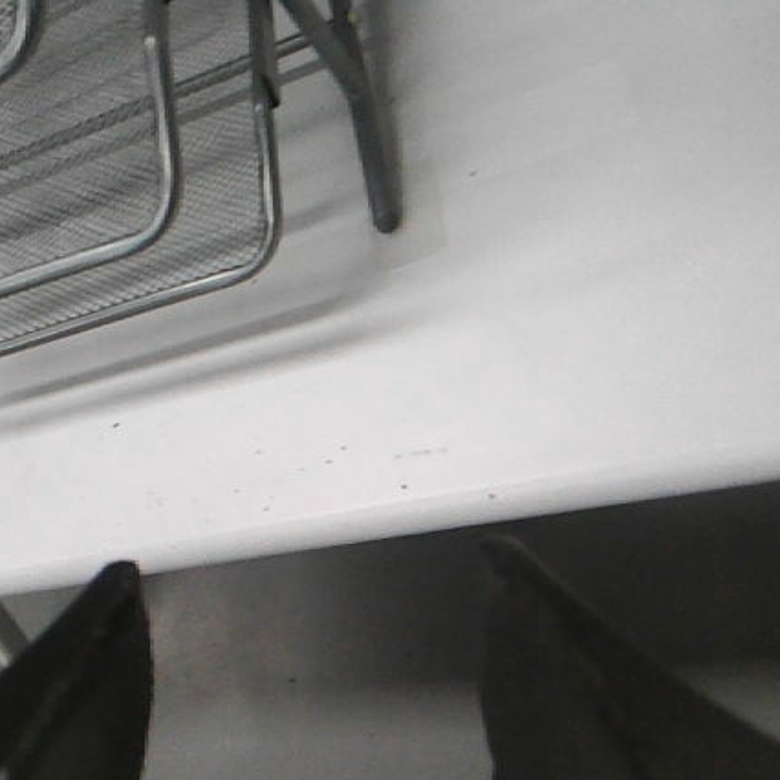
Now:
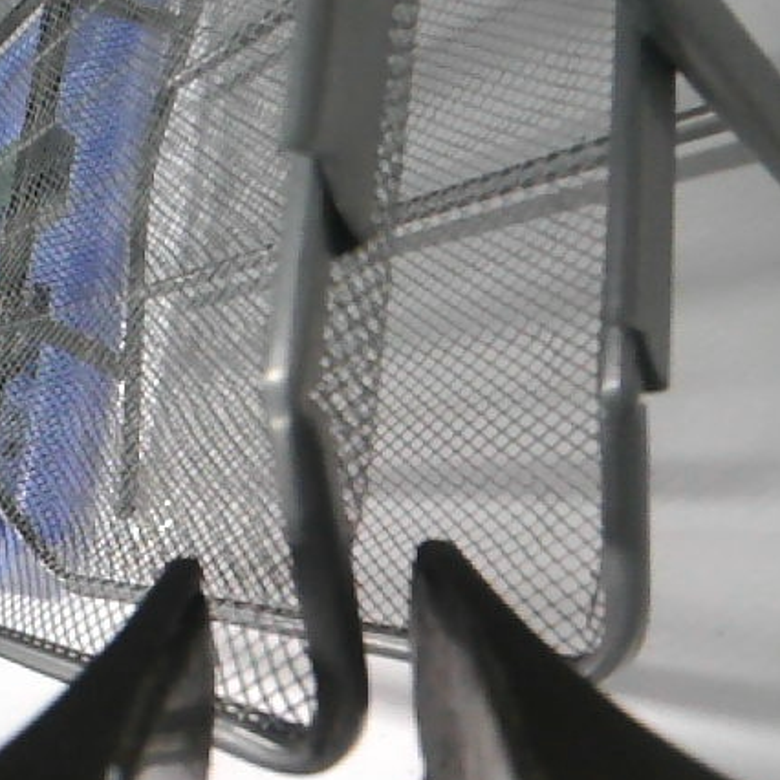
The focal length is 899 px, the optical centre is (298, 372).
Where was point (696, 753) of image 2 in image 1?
[309, 342]
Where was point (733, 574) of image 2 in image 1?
[317, 256]
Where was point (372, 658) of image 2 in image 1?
[127, 382]
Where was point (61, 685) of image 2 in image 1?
out of view
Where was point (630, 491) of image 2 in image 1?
[267, 158]
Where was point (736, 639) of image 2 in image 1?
[321, 284]
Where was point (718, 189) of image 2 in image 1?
[293, 86]
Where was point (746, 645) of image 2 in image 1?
[325, 285]
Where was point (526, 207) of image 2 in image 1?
[197, 104]
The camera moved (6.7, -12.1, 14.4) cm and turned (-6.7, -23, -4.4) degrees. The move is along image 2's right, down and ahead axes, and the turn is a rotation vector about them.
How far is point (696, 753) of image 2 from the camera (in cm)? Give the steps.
Match in image 1: (309, 342)
Lens distortion: small
With the camera's turn undone = (309, 342) rotated by (6.7, 23, 4.4) degrees = (702, 243)
Shift in y = 243 − 753 = -510 px
Pixels from centre = 243 − 372 = -129 px
Depth = (focal length × move down − pixels from centre × move ahead) ÷ shift = (899 × (-12.1) − (-129) × 14.4) ÷ (-510) = (-10877.9 − (-1857.6)) ÷ (-510) = -9020.3 ÷ (-510) = 17.7 cm
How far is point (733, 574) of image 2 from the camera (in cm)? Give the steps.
Match in image 1: (317, 256)
Lens distortion: small
With the camera's turn undone = (317, 256) rotated by (6.7, 23, 4.4) degrees = (723, 146)
Shift in y = 146 − 574 = -428 px
Pixels from centre = 146 − 372 = -226 px
Depth = (focal length × move down − pixels from centre × move ahead) ÷ shift = (899 × (-12.1) − (-226) × 14.4) ÷ (-428) = (-10877.9 − (-3254.4)) ÷ (-428) = -7623.5 ÷ (-428) = 17.8 cm
